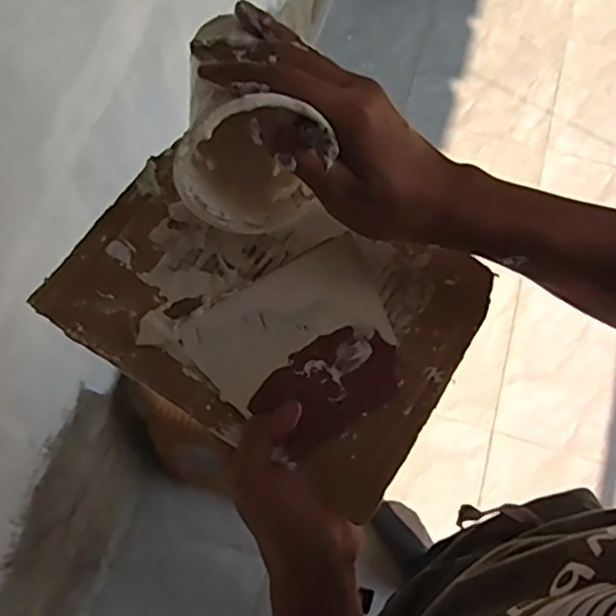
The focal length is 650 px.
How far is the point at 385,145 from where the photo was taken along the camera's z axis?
33.5cm

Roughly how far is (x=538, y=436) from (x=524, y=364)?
0.537 ft

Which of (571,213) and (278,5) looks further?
(278,5)

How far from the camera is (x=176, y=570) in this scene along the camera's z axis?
1.30m

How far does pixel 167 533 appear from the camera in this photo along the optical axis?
4.311ft

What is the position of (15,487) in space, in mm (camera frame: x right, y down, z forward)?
(-377, 232, 841)

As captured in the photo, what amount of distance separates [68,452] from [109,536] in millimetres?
382

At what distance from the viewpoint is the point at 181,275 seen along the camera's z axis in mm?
410

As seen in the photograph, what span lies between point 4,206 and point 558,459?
1217mm

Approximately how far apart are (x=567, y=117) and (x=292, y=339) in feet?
5.23

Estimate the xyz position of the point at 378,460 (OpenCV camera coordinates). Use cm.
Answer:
(4.2, 9.1, 39.1)

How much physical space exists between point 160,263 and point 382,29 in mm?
1700

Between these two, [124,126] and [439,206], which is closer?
[439,206]

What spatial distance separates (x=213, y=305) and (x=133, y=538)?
3.488ft

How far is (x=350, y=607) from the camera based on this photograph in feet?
1.22

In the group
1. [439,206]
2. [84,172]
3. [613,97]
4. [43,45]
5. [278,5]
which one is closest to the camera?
[439,206]

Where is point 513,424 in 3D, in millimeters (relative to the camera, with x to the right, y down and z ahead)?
(459, 260, 1453)

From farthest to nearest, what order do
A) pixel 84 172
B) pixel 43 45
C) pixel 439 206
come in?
pixel 84 172 > pixel 43 45 > pixel 439 206

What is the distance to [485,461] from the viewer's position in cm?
142.8

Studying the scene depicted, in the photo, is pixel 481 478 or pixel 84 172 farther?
pixel 481 478

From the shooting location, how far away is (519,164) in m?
1.67

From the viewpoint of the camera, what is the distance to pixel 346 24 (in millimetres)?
1956

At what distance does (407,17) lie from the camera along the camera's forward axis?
1898 mm
